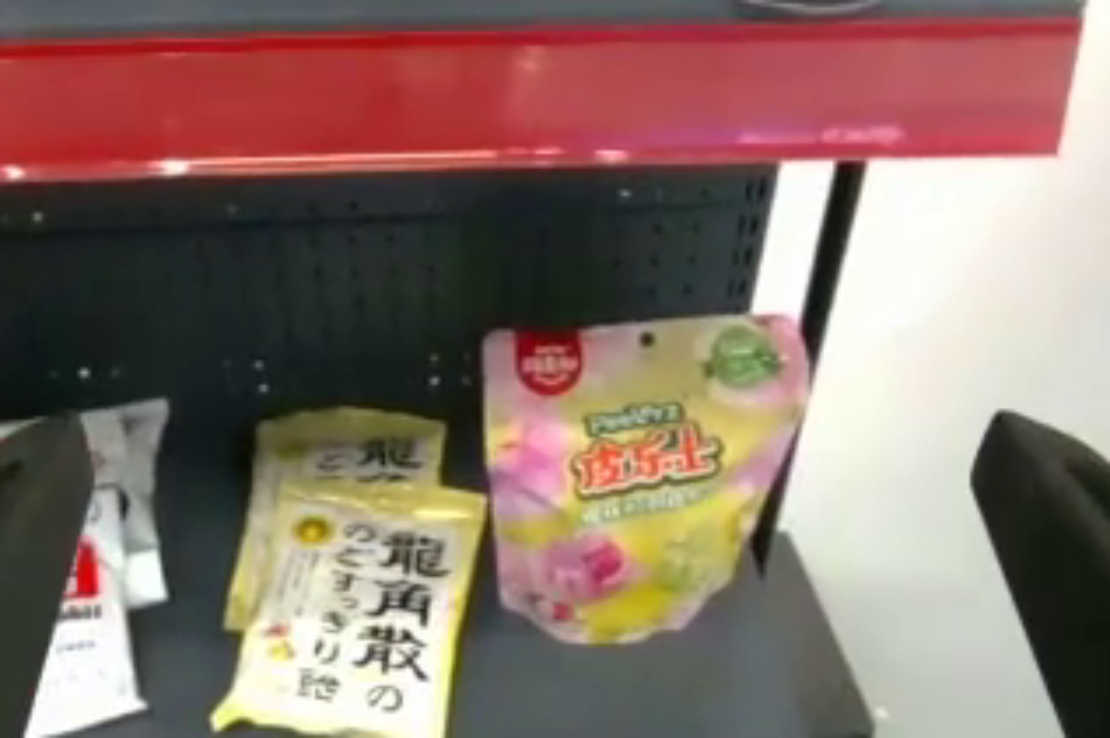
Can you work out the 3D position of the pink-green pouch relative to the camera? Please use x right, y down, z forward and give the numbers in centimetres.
(10.6, -1.3, 61.6)
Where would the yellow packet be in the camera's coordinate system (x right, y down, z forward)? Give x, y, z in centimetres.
(-5.1, 6.9, 67.0)
